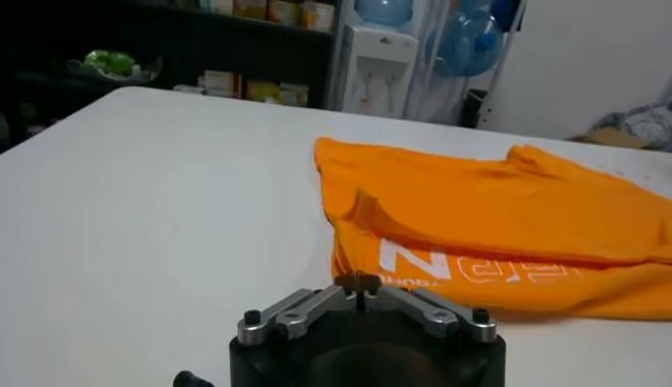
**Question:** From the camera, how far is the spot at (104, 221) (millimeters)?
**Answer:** 276

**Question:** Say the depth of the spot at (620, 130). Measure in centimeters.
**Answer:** 206.6

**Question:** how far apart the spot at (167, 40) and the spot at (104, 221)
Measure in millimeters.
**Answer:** 1756

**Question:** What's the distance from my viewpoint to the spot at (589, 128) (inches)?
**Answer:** 86.0

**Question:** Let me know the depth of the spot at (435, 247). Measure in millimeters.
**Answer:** 313

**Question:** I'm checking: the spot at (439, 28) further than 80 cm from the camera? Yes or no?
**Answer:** yes

